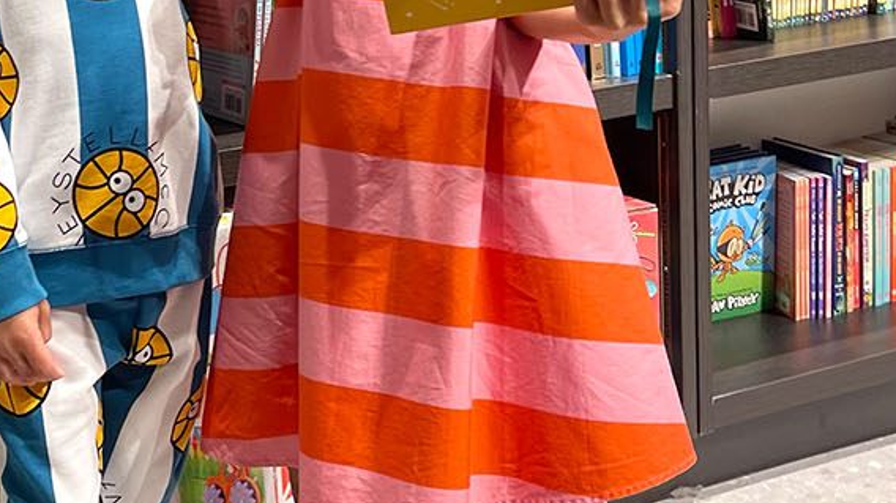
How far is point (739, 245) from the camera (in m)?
2.428
